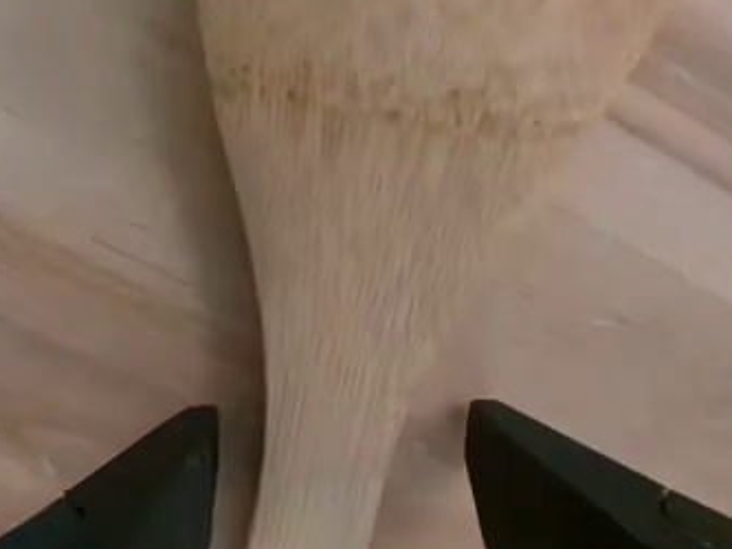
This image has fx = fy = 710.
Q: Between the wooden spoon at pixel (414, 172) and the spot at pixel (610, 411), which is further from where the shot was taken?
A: spot at pixel (610, 411)
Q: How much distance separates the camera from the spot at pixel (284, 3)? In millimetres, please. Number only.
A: 79
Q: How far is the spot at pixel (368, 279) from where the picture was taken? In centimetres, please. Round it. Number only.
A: 9
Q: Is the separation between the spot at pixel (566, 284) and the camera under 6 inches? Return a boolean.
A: True
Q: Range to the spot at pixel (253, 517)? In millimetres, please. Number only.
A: 113
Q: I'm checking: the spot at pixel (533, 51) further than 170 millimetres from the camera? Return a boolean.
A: False
